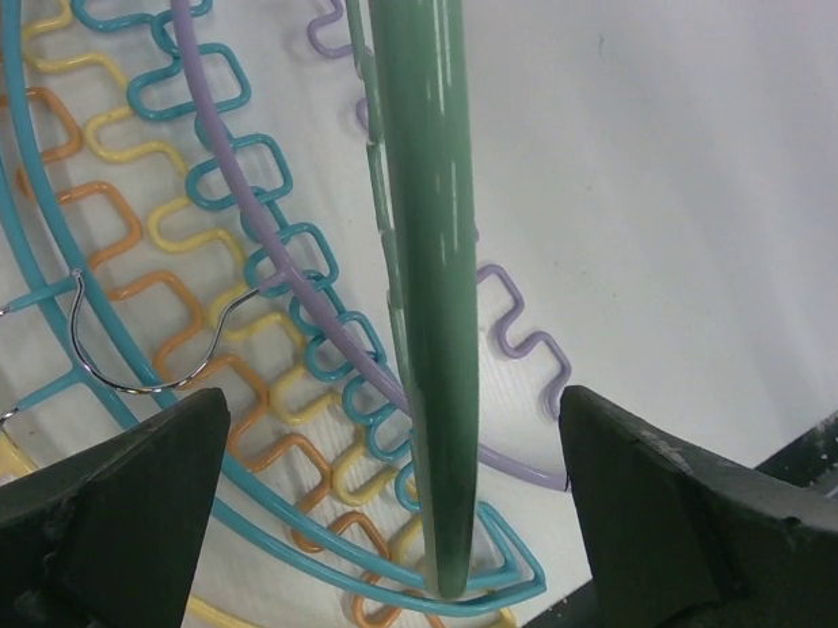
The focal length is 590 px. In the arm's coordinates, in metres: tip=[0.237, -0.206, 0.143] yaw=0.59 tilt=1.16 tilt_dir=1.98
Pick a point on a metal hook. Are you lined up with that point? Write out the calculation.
Metal hook: at (248, 295)
Where the gripper would land if lowered straight down: (285, 432)
Offset right in the picture ~ -0.021 m
Offset up in the picture ~ 0.062 m
Picture right, in the arm's axes = (cos(yaw), sin(yaw)) = (cos(0.59), sin(0.59)) = (0.831, 0.556)
Picture up, in the arm's axes = (-sin(yaw), cos(yaw)) = (-0.556, 0.831)
Move = offset right * picture right + offset up * picture up = -0.021 * (0.831, 0.556) + 0.062 * (-0.556, 0.831) = (-0.052, 0.040) m
Target = tip + move = (0.237, -0.206) + (-0.052, 0.040) = (0.185, -0.166) m
Distance to move = sqrt((-0.052)**2 + 0.040**2) = 0.066 m
Lined up (within 0.02 m)? 0.066 >= 0.02, so no
